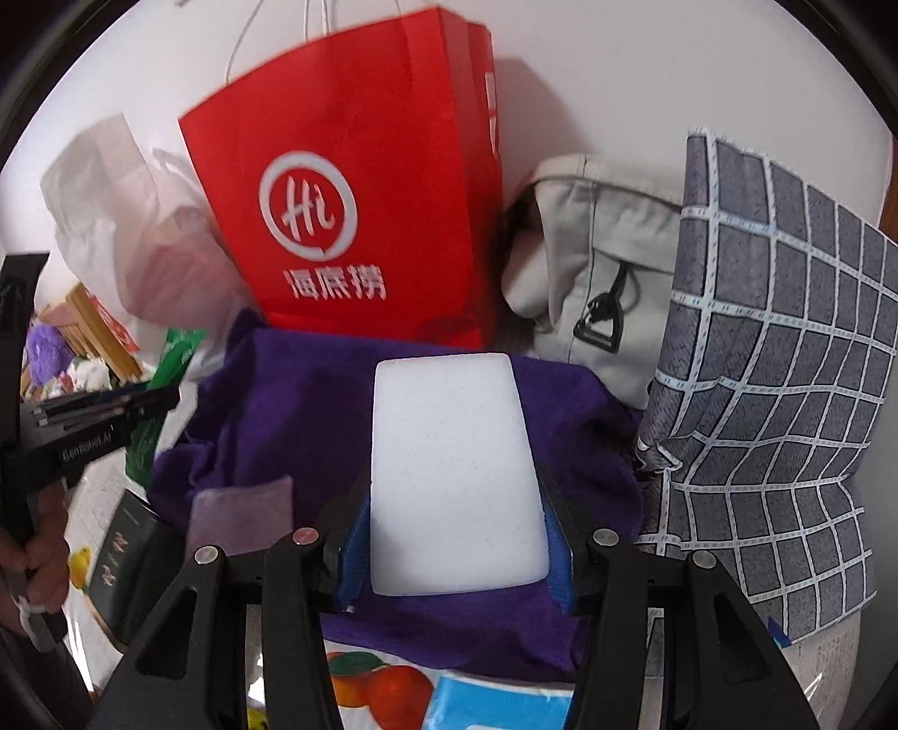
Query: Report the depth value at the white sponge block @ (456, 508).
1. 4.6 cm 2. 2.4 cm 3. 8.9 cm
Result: 3
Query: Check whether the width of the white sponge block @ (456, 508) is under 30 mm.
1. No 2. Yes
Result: 1
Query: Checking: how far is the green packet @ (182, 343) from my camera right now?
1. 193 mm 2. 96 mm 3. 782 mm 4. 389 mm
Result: 1
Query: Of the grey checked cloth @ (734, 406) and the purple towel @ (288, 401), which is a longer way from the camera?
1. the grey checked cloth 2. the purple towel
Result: 2
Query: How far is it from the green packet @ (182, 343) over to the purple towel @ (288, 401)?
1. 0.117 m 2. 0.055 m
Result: 1
